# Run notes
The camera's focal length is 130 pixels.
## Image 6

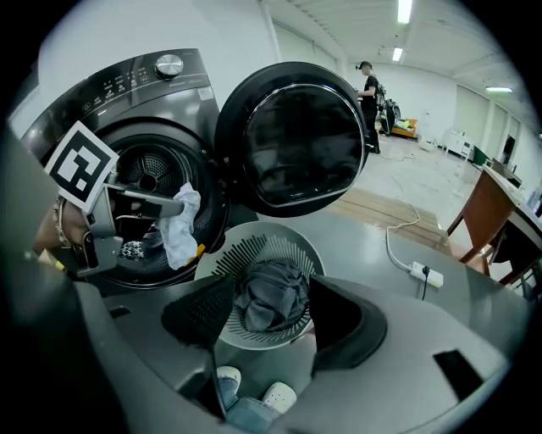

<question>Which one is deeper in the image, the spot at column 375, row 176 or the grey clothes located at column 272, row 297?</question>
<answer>The spot at column 375, row 176.</answer>
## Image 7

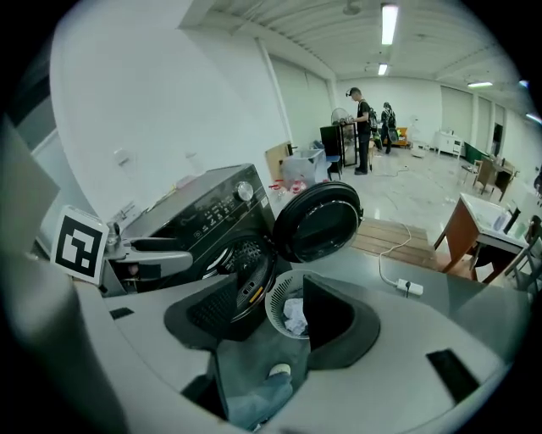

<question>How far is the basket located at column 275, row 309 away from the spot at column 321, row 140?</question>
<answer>318 centimeters.</answer>
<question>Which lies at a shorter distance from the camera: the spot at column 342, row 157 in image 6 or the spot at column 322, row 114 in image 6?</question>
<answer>The spot at column 322, row 114 in image 6.</answer>
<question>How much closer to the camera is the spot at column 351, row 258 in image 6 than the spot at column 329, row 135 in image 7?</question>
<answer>180 centimeters.</answer>
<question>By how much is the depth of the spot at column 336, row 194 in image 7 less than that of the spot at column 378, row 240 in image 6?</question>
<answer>8 centimeters.</answer>
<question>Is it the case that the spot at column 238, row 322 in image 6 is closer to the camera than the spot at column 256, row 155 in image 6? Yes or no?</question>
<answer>No.</answer>
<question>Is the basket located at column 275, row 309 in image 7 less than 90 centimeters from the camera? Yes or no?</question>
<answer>Yes.</answer>
